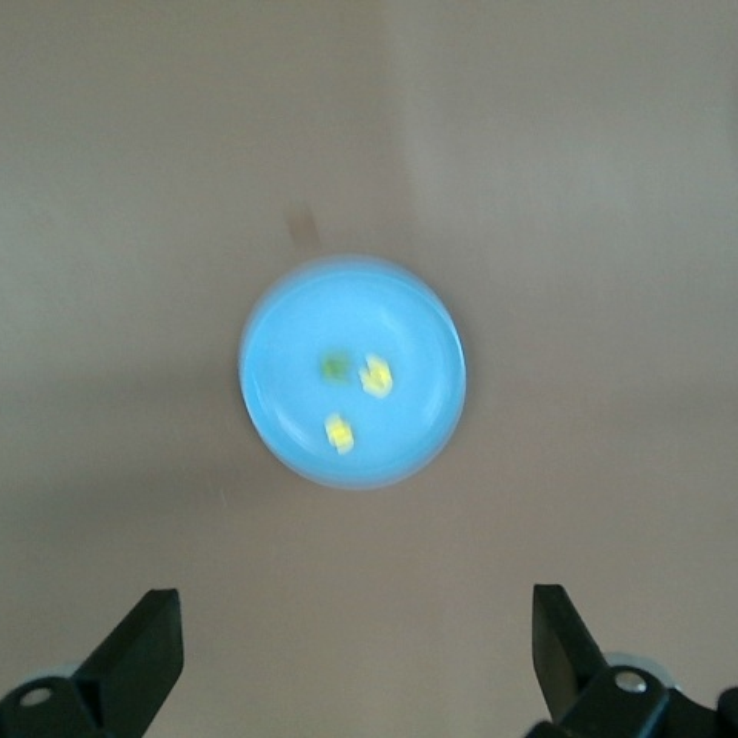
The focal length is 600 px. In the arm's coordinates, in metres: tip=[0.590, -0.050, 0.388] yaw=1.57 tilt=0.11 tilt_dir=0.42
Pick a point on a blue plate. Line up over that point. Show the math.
Blue plate: at (351, 349)
Going straight down, the gripper lands at: (368, 366)
Error right in the image ≈ -0.016 m
Error up in the image ≈ 0.016 m
Image right, in the arm's axes = (cos(yaw), sin(yaw)) = (cos(1.57), sin(1.57)) = (0.001, 1.000)
Image up, in the arm's axes = (-sin(yaw), cos(yaw)) = (-1.000, 0.001)
Move = error right · image right + error up · image up = -0.016 · (0.001, 1.000) + 0.016 · (-1.000, 0.001) = (-0.016, -0.016) m
New position = tip + move = (0.590, -0.050) + (-0.016, -0.016) = (0.574, -0.066) m
Length of the move = √((-0.016)² + (-0.016)²) = 0.023 m
Lined up before the move (within 0.02 m)? 0.023 ≥ 0.02, so no
